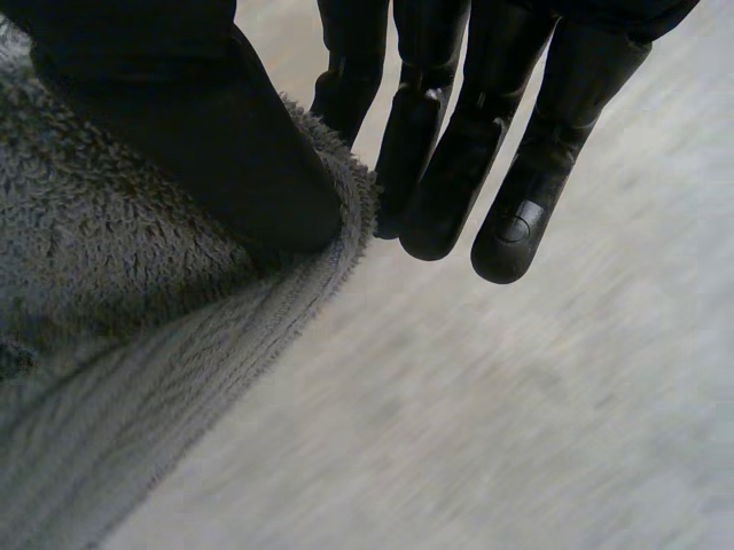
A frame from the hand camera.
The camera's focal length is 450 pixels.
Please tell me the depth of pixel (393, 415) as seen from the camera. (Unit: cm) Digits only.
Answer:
55.0
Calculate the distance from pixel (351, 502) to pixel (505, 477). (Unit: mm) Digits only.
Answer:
179
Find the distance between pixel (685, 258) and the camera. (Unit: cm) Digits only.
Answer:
58.1
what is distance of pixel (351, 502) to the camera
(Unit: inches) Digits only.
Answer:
20.5
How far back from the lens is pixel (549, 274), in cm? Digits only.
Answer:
59.1
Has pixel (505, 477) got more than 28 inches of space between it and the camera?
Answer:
no
